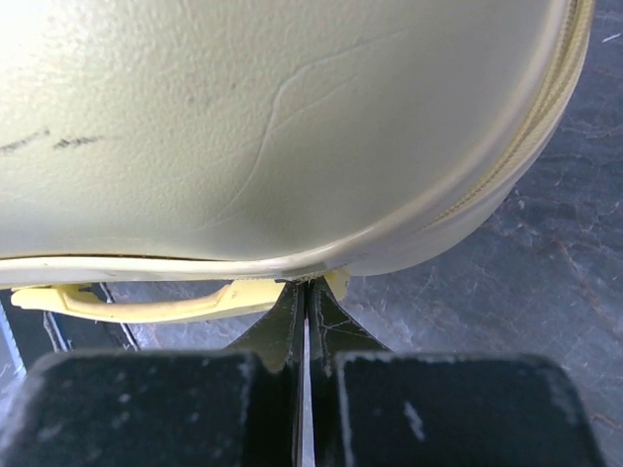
From the camera, how far is the spot at (471, 299) in inches? ~8.2 inches.
Of the spot at (489, 261) and the spot at (204, 89), which one is farther from the camera? The spot at (489, 261).
How far away does the spot at (236, 98) sit from the point where this was shot in inches? ~2.6 inches.
For this image, is the spot at (332, 93) less than 1 inch away from the camera? Nope.
